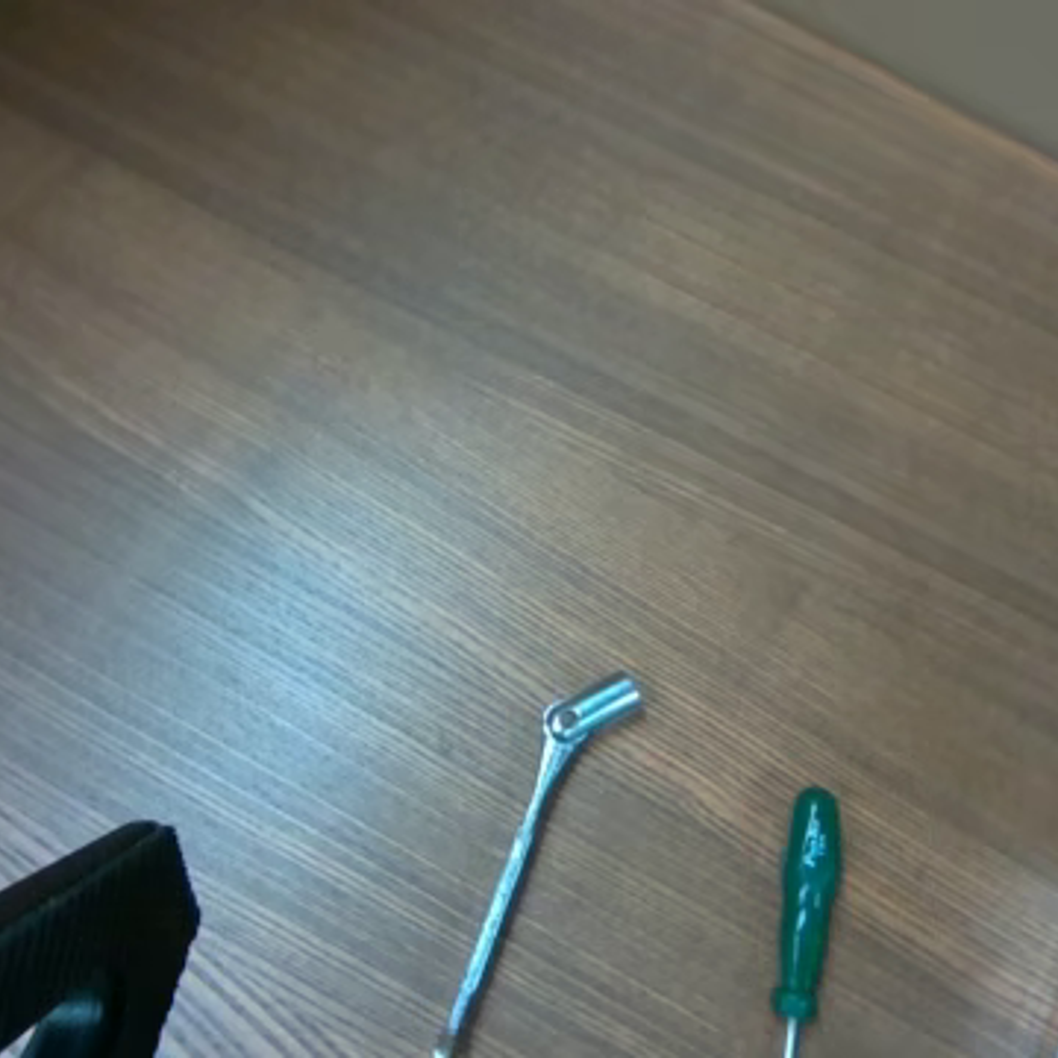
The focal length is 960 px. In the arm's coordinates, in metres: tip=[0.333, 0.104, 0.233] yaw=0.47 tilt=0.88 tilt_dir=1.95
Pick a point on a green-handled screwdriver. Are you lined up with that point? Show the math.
Green-handled screwdriver: at (812, 853)
Going straight down, the gripper lands at: (560, 926)
Gap right in the image: about 0.085 m
Gap up in the image: about 0.024 m
Image right, in the arm's axes = (cos(yaw), sin(yaw)) = (cos(0.47), sin(0.47)) = (0.892, 0.453)
Image up, in the arm's axes = (-sin(yaw), cos(yaw)) = (-0.453, 0.892)
Move = gap right * image right + gap up * image up = 0.085 * (0.892, 0.453) + 0.024 * (-0.453, 0.892) = (0.065, 0.060) m
Goal = tip + move = (0.333, 0.104) + (0.065, 0.060) = (0.398, 0.164) m
Distance to move = sqrt(0.065^2 + 0.060^2) = 0.088 m
Lined up (within 0.02 m)? 0.088 >= 0.02, so no
